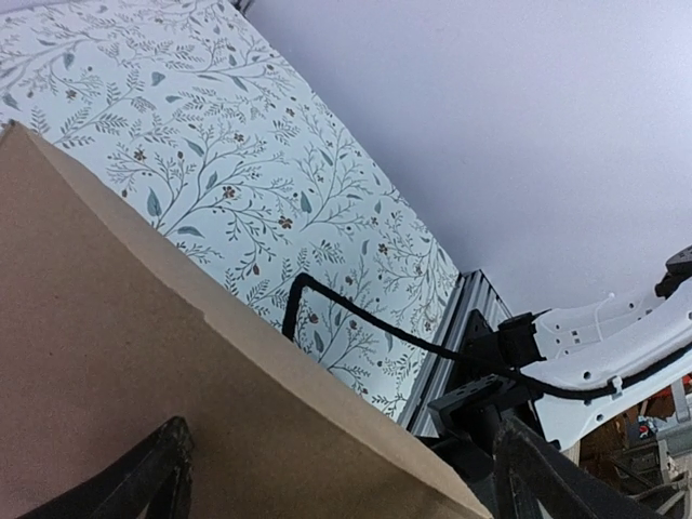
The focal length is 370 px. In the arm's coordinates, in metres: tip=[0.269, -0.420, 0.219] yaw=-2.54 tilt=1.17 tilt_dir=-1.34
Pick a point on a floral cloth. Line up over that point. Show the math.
Floral cloth: pixel (167, 94)
Going straight down, the gripper lands at: (156, 445)
Gap right in the picture: about -0.095 m, ignoring height (the point only appears right of the landing spot because of the viewpoint)
Gap up in the picture: about 0.369 m
Picture right, in the arm's axes = (cos(yaw), sin(yaw)) = (cos(-2.54), sin(-2.54)) = (-0.824, -0.566)
Picture up, in the arm's axes = (-sin(yaw), cos(yaw)) = (0.566, -0.824)
Move = gap right * picture right + gap up * picture up = -0.095 * (-0.824, -0.566) + 0.369 * (0.566, -0.824) = (0.287, -0.250) m
Target = tip + move = (0.269, -0.420) + (0.287, -0.250) = (0.556, -0.670) m
Length of the move = sqrt(0.287^2 + (-0.250)^2) = 0.381 m
Lined up before moving (within 0.02 m)? 0.381 >= 0.02, so no
